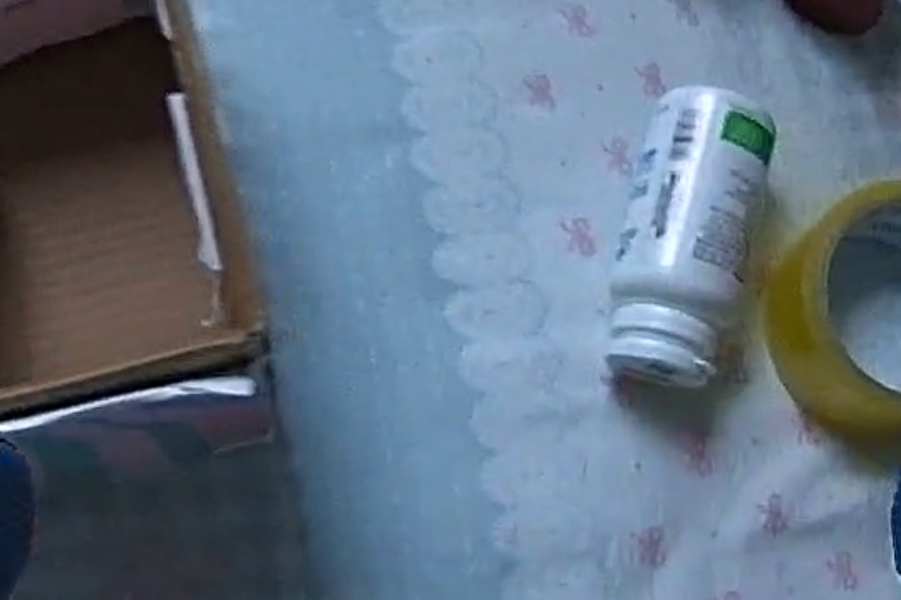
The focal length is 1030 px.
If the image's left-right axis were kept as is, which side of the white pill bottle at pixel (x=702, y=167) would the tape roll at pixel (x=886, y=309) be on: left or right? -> Right.
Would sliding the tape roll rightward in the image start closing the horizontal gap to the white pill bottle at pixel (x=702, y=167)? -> No.
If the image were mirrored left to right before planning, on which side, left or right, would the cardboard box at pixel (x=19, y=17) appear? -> Right.
